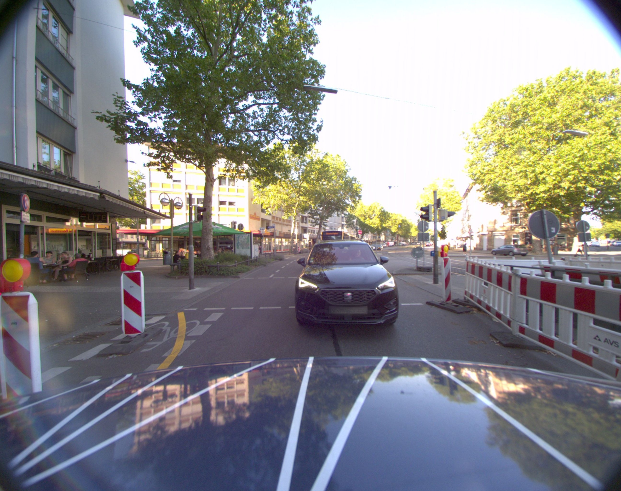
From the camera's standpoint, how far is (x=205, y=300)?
6.82 metres

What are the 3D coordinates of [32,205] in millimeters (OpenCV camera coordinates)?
(-11863, -1798, 9258)

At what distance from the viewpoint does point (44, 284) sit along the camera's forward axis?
839 cm

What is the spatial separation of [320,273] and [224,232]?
11.5m

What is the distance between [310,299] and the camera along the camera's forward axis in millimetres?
3580

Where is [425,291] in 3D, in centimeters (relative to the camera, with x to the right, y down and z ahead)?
(380, 145, 728)

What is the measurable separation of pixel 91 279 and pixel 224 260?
6.13 m

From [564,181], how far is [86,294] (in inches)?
1578

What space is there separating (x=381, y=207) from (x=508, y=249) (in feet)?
171

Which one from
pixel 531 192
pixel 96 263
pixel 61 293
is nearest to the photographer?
pixel 61 293

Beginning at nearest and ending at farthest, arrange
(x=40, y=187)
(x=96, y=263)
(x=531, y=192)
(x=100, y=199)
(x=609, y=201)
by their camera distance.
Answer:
(x=40, y=187) < (x=100, y=199) < (x=96, y=263) < (x=531, y=192) < (x=609, y=201)

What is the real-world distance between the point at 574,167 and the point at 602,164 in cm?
200

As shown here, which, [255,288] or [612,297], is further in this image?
[255,288]

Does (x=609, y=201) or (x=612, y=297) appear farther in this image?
(x=609, y=201)

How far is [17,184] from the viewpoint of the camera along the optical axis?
6096 millimetres

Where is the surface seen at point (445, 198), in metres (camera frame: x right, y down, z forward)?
(31.39, -11.59, 51.16)

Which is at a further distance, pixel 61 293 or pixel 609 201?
pixel 609 201

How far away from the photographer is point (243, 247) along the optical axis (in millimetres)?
16514

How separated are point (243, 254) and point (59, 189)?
873 cm

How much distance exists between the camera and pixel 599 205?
26.9 metres

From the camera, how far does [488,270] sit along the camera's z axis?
4.23m

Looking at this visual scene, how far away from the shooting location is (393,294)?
3.66m

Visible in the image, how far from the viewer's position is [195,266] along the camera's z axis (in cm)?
1035
